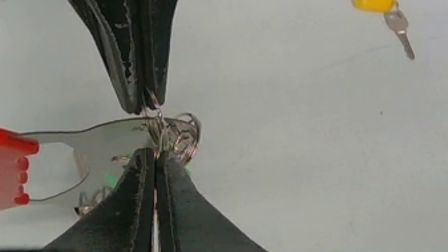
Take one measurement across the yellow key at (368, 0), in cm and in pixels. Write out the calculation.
Real size ≈ 4.4 cm
Opposite edges: (352, 0), (395, 0)
Apparent size = 395 - 352 = 43 px
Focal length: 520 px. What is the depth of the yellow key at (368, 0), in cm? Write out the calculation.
Depth = focal length × real size / apparent size = 520 × 4.4 / 43 = 53.2 cm
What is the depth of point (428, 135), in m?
0.481
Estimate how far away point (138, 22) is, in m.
0.143
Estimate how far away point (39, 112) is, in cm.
36.9
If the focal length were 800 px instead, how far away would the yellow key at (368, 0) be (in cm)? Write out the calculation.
Depth = focal length × real size / apparent size = 800 × 4.4 / 43 = 81.9 cm
